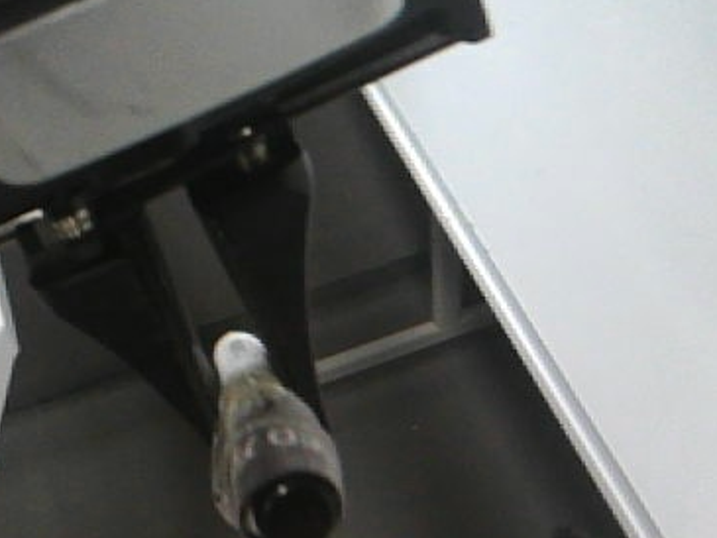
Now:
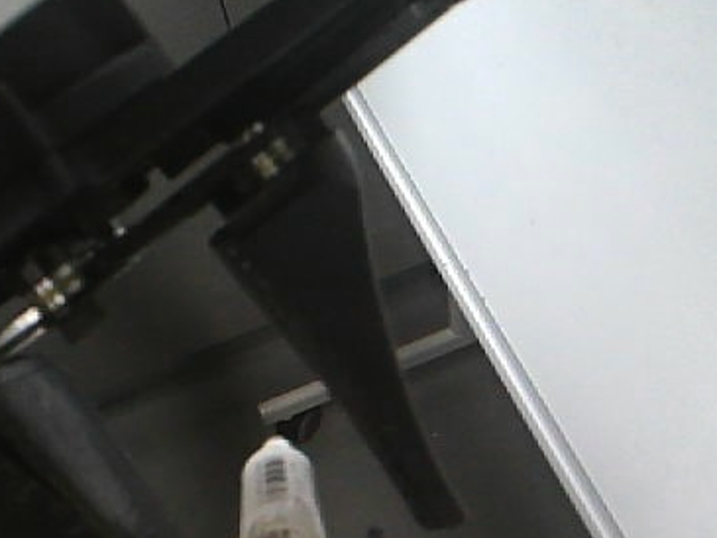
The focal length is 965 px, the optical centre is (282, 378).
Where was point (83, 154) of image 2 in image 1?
moved
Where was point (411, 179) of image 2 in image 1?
[418, 138]
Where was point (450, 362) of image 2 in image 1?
[429, 357]
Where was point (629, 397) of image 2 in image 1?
[632, 336]
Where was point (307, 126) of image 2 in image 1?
moved
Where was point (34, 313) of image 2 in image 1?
moved
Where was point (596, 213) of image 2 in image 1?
[605, 159]
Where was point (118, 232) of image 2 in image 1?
moved
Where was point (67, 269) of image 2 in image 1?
moved
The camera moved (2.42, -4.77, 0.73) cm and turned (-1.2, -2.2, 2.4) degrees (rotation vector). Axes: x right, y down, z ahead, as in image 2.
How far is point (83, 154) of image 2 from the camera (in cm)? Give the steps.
Same point in image 1: it moved, so can't triangulate
Estimated depth ≈ 14.5 cm
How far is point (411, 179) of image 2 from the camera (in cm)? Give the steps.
Same point in image 1: (418, 138)
Lens distortion: small
With the camera's turn undone = (418, 138) rotated by (1.2, 2.2, -2.4) degrees = (446, 109)
Disparity in y = 109 - 179 = -70 px
Pixels from centre = 109 - 378 = -269 px
Depth = (focal length * move down - pixels from centre * move ahead) / disparity = (965 * (-4.77) - (-269) * 0.73) / (-70) = (-4603.05 - (-196.37)) / (-70) = -4406.68 / (-70) = 63.0 cm
